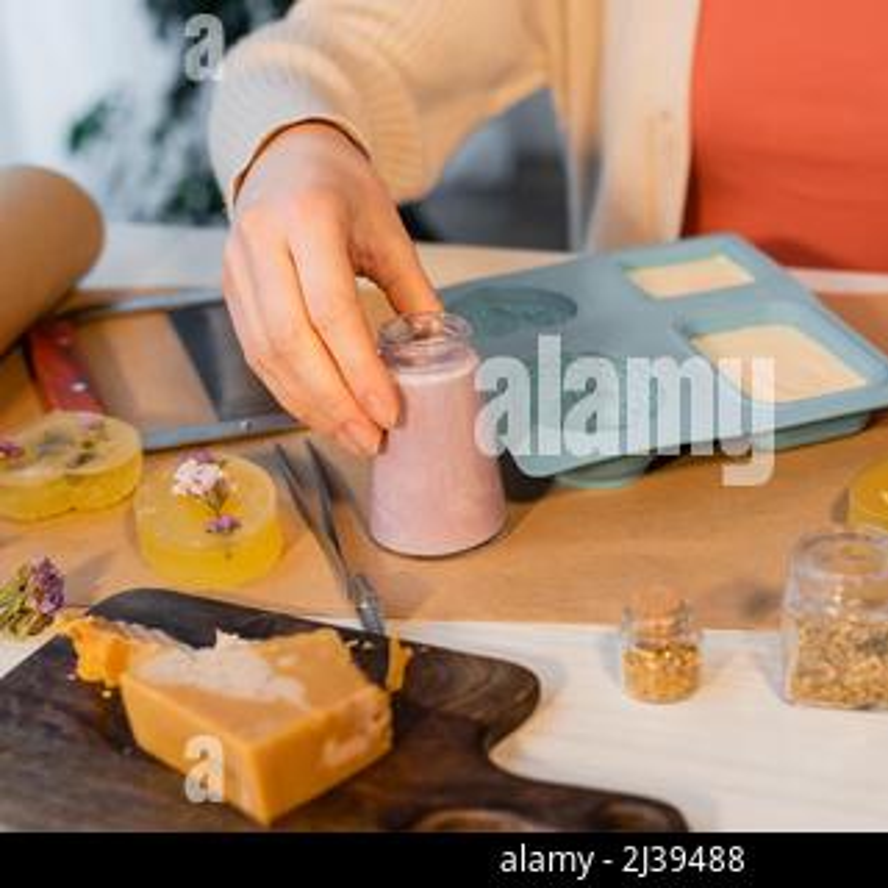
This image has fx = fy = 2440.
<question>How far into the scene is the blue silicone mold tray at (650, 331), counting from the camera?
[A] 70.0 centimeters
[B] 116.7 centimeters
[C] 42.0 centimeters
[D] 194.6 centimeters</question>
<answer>B</answer>
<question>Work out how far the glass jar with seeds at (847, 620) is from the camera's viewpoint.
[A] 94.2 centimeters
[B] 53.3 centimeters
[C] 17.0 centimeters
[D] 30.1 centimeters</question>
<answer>A</answer>
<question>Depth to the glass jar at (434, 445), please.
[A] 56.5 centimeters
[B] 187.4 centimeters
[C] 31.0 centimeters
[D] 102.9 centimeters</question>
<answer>D</answer>
